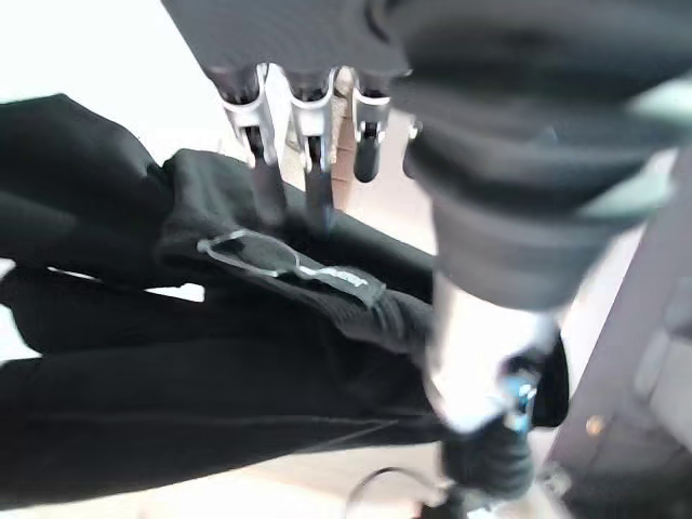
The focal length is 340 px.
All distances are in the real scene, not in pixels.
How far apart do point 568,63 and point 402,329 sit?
0.111 m

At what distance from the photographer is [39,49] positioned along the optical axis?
0.397 metres

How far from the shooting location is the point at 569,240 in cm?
7.1

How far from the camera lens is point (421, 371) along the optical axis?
0.186 m

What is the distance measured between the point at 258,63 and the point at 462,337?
0.376 feet

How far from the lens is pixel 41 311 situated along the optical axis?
0.229m

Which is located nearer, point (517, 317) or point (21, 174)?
point (517, 317)

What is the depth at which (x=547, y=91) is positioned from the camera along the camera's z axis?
0.170 ft

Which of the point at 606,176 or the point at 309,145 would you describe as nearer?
the point at 606,176

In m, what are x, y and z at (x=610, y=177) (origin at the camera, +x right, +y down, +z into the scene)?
(0.049, -0.019, 0.065)

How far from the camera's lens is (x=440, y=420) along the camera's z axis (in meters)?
0.191

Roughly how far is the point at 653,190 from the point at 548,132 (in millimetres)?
31

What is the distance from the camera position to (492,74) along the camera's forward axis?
0.178ft

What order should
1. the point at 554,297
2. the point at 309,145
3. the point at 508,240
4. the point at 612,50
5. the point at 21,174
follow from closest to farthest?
1. the point at 612,50
2. the point at 508,240
3. the point at 554,297
4. the point at 309,145
5. the point at 21,174

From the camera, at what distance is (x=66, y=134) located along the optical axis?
220 millimetres

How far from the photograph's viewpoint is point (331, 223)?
212 mm

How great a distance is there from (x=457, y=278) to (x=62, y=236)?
257mm

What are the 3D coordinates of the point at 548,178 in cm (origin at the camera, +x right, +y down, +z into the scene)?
(3.7, -1.9, 6.5)

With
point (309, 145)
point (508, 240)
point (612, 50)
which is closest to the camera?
point (612, 50)

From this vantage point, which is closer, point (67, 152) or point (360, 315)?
point (360, 315)

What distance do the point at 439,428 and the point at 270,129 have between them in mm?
180

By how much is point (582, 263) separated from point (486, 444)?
0.154m

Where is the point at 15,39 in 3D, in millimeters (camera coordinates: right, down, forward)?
(-380, -269, 368)
